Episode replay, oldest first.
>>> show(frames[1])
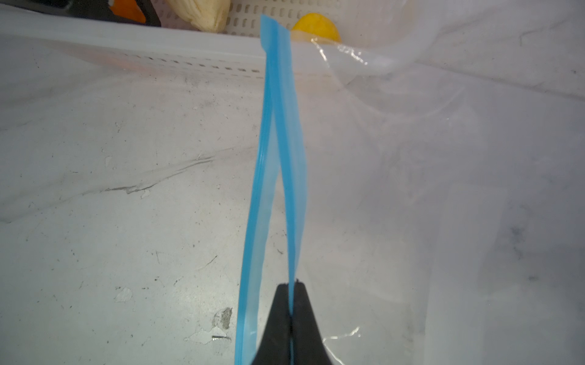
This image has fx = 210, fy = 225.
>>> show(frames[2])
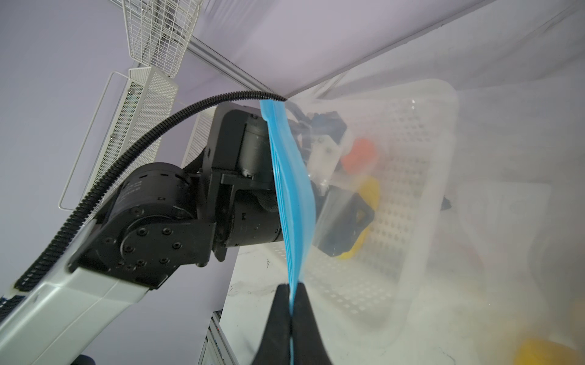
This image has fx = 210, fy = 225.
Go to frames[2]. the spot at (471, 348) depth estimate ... 8.4 inches
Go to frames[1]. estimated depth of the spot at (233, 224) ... 8.0 inches
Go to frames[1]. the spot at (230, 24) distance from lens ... 8.7 inches
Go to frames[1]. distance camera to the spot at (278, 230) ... 7.9 inches
